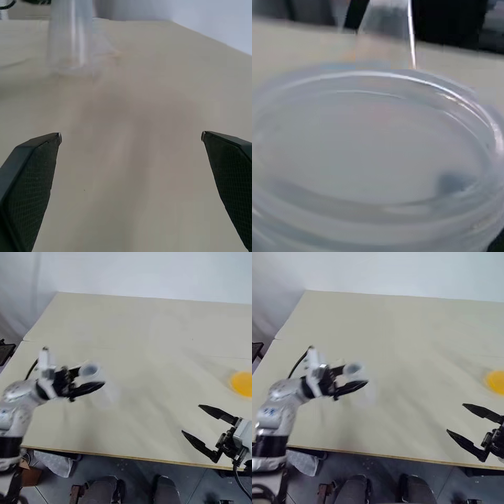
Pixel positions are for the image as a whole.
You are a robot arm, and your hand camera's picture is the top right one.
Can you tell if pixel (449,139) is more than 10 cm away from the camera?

no

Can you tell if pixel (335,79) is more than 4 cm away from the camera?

yes

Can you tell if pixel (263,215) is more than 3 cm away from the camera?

yes

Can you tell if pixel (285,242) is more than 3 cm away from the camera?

yes

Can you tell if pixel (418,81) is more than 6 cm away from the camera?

yes

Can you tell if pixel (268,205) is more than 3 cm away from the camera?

yes

